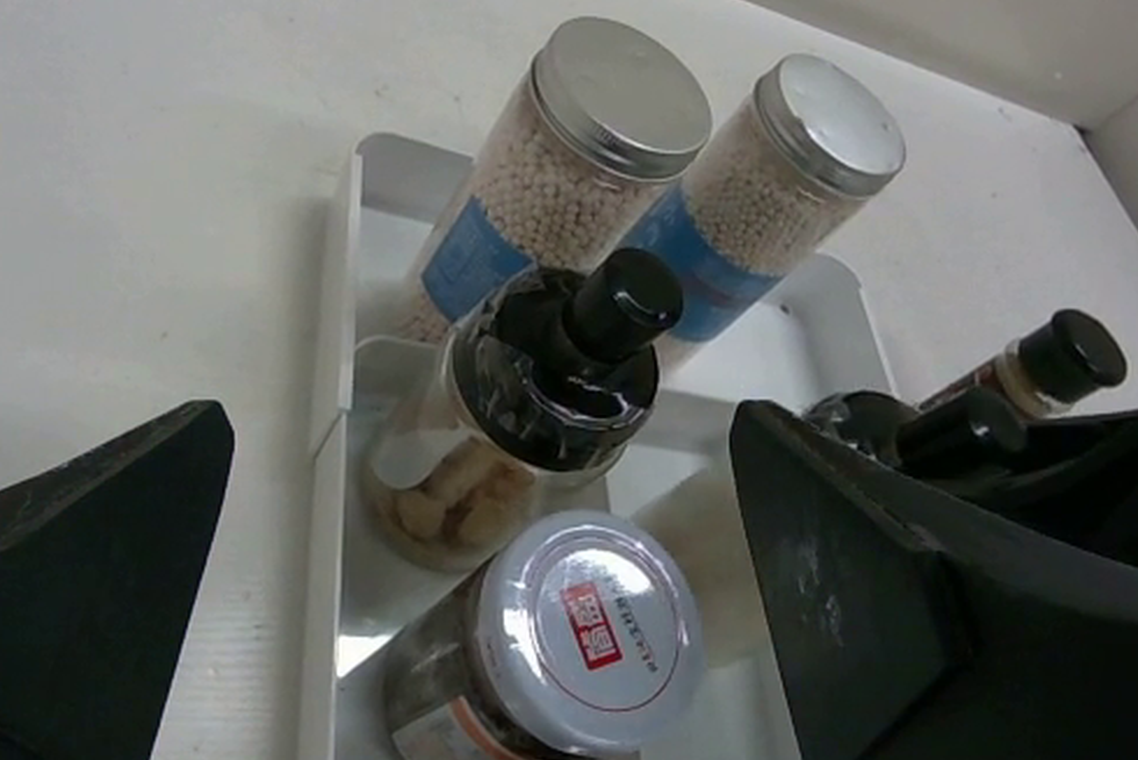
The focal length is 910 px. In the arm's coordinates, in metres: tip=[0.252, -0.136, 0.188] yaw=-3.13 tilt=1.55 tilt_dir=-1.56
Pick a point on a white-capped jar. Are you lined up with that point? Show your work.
White-capped jar: at (556, 663)
Spot straight below the gripper: (241, 703)
Gap right in the picture ≈ 0.057 m
Gap up in the picture ≈ -0.009 m, after correcting for the viewing angle (in raw pixels, the point is above the landing spot)
Picture right, in the arm's axes = (cos(yaw), sin(yaw)) = (cos(-3.13), sin(-3.13)) = (-1.000, -0.012)
Picture up, in the arm's axes = (-sin(yaw), cos(yaw)) = (0.012, -1.000)
Move = gap right · picture right + gap up · picture up = 0.057 · (-1.000, -0.012) + (-0.009) · (0.012, -1.000) = (-0.057, 0.008) m
Goal = tip + move = (0.252, -0.136) + (-0.057, 0.008) = (0.195, -0.128) m
Length of the move = √((-0.057)² + 0.008²) = 0.058 m
Lined up (within 0.02 m)? 0.058 ≥ 0.02, so no
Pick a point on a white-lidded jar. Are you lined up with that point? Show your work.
White-lidded jar: at (809, 147)
Spot straight below the gripper: (241, 703)
Gap right in the picture ≈ 0.130 m
Gap up in the picture ≈ 0.157 m
Picture right, in the arm's axes = (cos(yaw), sin(yaw)) = (cos(-3.13), sin(-3.13)) = (-1.000, -0.012)
Picture up, in the arm's axes = (-sin(yaw), cos(yaw)) = (0.012, -1.000)
Move = gap right · picture right + gap up · picture up = 0.130 · (-1.000, -0.012) + 0.157 · (0.012, -1.000) = (-0.128, -0.159) m
Goal = tip + move = (0.252, -0.136) + (-0.128, -0.159) = (0.124, -0.295) m
Length of the move = √((-0.128)² + (-0.159)²) = 0.204 m
Lined up (within 0.02 m)? 0.204 ≥ 0.02, so no
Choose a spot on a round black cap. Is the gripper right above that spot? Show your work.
Round black cap: at (1071, 356)
Spot straight below the gripper: (241, 703)
Gap right in the picture ≈ 0.314 m
Gap up in the picture ≈ 0.156 m
Picture right, in the arm's axes = (cos(yaw), sin(yaw)) = (cos(-3.13), sin(-3.13)) = (-1.000, -0.012)
Picture up, in the arm's axes = (-sin(yaw), cos(yaw)) = (0.012, -1.000)
Move = gap right · picture right + gap up · picture up = 0.314 · (-1.000, -0.012) + 0.156 · (0.012, -1.000) = (-0.312, -0.160) m
Goal = tip + move = (0.252, -0.136) + (-0.312, -0.160) = (-0.060, -0.296) m
Length of the move = √((-0.312)² + (-0.160)²) = 0.351 m
Lined up (within 0.02 m)? 0.351 ≥ 0.02, so no
